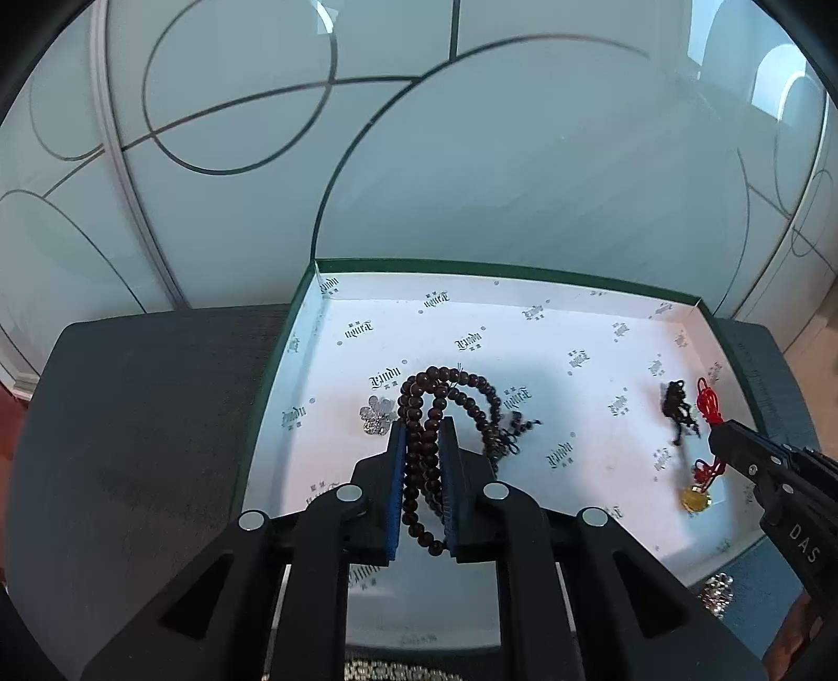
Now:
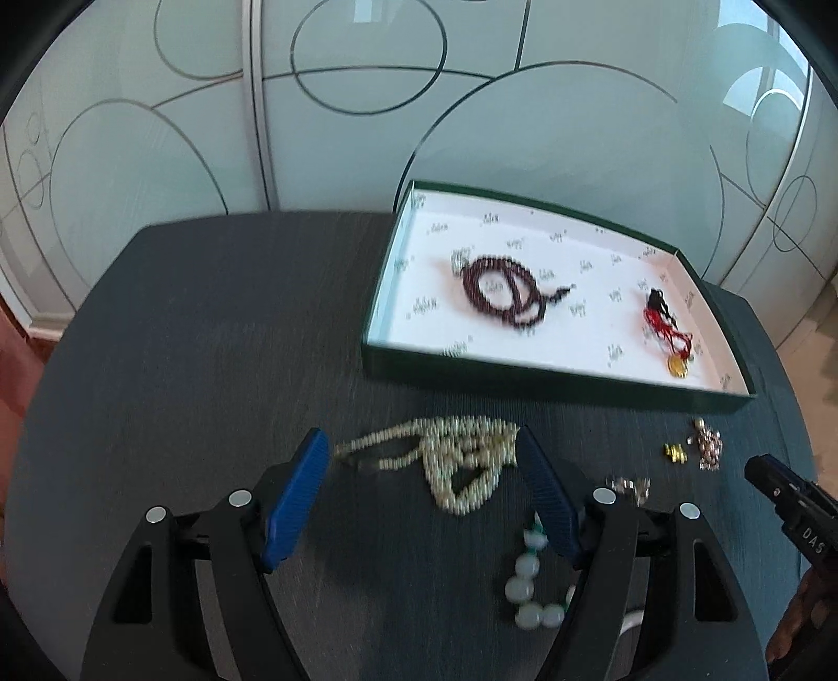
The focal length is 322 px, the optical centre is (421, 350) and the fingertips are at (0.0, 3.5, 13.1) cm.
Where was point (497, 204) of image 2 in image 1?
[444, 277]
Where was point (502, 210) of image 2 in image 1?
[451, 285]
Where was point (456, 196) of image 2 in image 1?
[381, 275]
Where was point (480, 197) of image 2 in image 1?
[416, 273]
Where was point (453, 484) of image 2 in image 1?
out of view
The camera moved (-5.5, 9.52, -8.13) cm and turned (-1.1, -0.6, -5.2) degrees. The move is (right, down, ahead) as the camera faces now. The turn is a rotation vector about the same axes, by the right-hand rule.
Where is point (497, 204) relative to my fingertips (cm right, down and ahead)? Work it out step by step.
Same point in image 1: (444, 277)
Lens distortion: too large to triangulate
Depth by eye ≈ 29.4 cm
Right of the camera ≈ 7.7 cm
Down from the camera ≈ -14.7 cm
Offset = (right, down, depth) - fingertips = (7.7, -14.7, 29.4) - (0.0, 3.5, 13.1) = (7.7, -18.2, 16.3) cm
Between the fingers? no
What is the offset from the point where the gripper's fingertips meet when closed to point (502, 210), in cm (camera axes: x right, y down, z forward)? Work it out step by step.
Same point in image 1: (451, 285)
Lens distortion: too large to triangulate
Depth by eye ≈ 30.0 cm
Right of the camera ≈ 8.2 cm
Down from the camera ≈ -14.3 cm
Offset = (right, down, depth) - fingertips = (8.2, -14.3, 30.0) - (0.0, 3.5, 13.1) = (8.2, -17.8, 16.9) cm
Between the fingers? no
